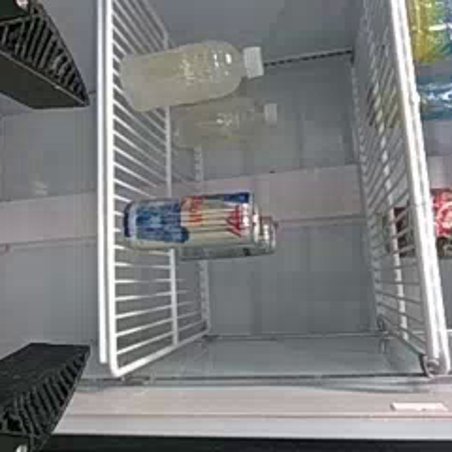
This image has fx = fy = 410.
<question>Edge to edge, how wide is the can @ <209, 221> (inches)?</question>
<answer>1.9</answer>
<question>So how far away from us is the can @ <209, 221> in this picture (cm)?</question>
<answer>39.4</answer>
